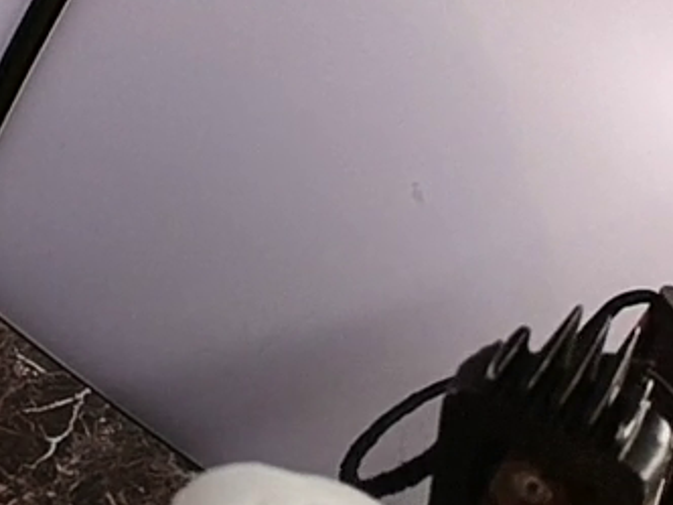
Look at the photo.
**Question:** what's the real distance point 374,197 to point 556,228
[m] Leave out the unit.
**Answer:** 0.205

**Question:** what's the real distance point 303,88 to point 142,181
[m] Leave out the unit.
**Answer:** 0.221

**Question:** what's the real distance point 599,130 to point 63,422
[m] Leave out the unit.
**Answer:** 0.657

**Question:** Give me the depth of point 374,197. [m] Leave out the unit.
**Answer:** 0.772

